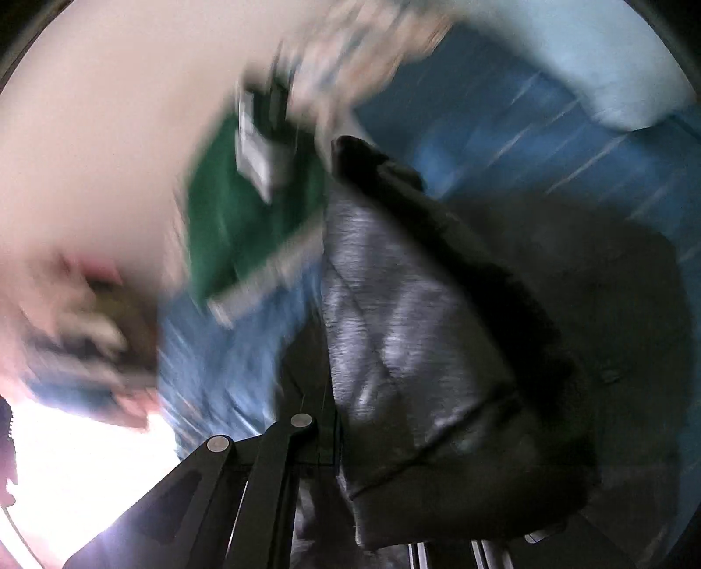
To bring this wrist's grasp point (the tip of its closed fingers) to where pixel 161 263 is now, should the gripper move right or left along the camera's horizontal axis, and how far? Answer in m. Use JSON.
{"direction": "left", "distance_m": 1.132}

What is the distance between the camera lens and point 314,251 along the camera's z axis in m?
0.286

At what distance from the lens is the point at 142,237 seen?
1078 millimetres

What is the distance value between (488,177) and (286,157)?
18.4 centimetres

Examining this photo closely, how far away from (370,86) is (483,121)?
236 mm

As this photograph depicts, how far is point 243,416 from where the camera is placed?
41.3cm

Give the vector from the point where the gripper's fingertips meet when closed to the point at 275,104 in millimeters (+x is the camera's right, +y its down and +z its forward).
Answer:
(-75, -223, 75)

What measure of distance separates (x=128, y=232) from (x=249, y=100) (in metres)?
1.335

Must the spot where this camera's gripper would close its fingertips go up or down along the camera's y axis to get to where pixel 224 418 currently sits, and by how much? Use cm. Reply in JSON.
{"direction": "down", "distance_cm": 20.6}

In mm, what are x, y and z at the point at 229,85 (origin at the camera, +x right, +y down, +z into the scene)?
(-411, -714, 626)

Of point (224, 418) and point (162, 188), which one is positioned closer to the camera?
point (224, 418)

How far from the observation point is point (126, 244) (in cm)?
106.1

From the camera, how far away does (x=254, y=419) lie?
393mm

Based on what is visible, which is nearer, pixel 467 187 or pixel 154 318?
pixel 467 187

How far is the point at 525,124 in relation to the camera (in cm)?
18.8

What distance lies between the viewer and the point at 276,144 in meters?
0.198

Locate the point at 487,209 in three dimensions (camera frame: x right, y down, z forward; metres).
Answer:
(0.118, -0.076, 0.204)

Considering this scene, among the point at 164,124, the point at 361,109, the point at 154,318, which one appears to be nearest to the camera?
the point at 361,109

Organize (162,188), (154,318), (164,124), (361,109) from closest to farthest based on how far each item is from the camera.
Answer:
(361,109) → (164,124) → (162,188) → (154,318)

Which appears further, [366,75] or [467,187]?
[366,75]

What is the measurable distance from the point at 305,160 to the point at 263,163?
1.51 inches

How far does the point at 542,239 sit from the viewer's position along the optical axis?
16.9 cm

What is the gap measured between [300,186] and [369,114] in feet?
0.664

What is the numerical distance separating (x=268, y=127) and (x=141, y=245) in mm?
1422

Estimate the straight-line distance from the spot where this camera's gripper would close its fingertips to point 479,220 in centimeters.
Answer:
16.9

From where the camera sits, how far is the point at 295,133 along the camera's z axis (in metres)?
0.205

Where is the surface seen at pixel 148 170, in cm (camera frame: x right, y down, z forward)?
(-83.9, -52.0, 78.2)
